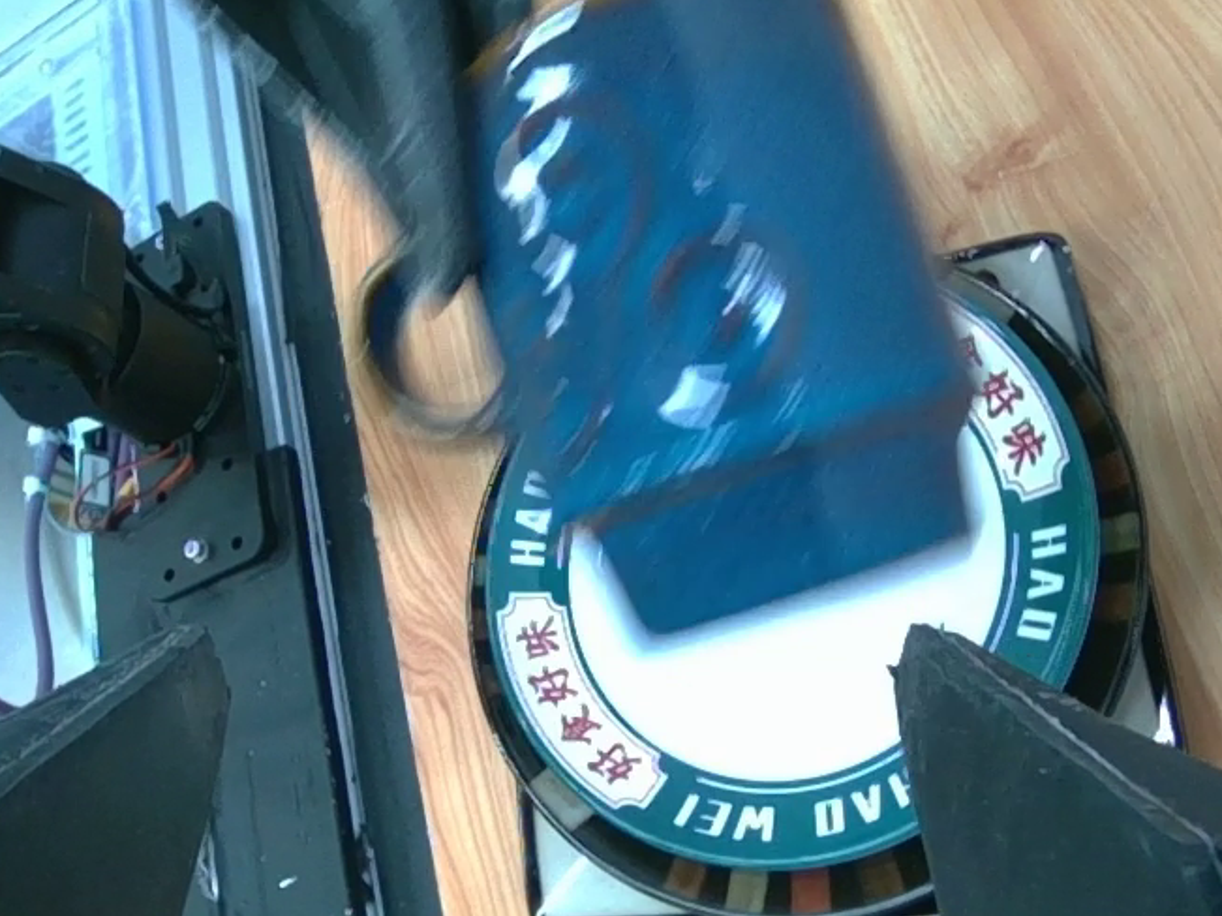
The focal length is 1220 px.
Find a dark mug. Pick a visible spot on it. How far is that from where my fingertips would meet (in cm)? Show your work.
Where the fingertips would meet: pixel (556, 657), depth ≈ 14.9 cm
Dark mug: pixel (704, 274), depth ≈ 14.2 cm
Ahead = object depth - fingertip depth = 14.2 - 14.9 = -0.7 cm
Right of the fingertips ≈ 1.7 cm
Down from the fingertips ≈ -4.6 cm
Straight-line distance = sqrt(ahead^2 + right^2 + down^2) = sqrt((-0.7)^2 + 1.7^2 + (-4.6)^2) = 5.0 cm
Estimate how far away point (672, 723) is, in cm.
40.0
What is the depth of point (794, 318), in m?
0.141
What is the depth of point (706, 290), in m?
0.142
